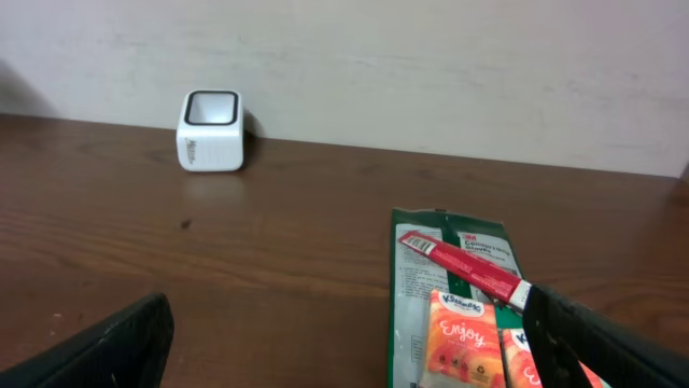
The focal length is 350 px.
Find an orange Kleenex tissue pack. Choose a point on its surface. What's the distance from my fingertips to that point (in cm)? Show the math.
Where the fingertips would meet: pixel (340, 321), depth ~ 9.5 cm
Orange Kleenex tissue pack: pixel (463, 364), depth ~ 22.5 cm
Ahead = object depth - fingertip depth = 22.5 - 9.5 = 13.0 cm
Right of the fingertips ~ 7.9 cm
Down from the fingertips ~ 7.7 cm
Distance = sqrt(ahead**2 + right**2 + down**2) = sqrt(13.0**2 + 7.9**2 + 7.7**2) = 17.0 cm
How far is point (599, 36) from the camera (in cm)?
50.3
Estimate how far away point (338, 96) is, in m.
0.581
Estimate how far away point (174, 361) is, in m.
0.255
